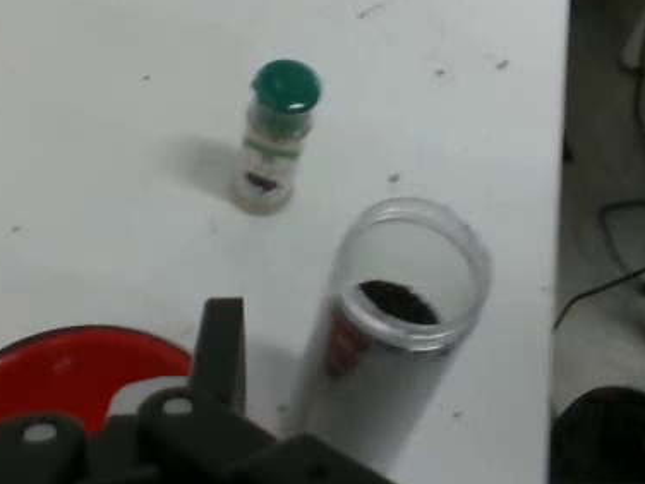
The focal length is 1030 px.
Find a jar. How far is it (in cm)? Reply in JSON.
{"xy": [397, 313], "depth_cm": 42.1}
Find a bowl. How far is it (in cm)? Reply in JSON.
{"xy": [12, 399], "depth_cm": 49.9}
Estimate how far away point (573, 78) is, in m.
1.465
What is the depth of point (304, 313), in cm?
59.4
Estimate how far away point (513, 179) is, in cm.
66.8
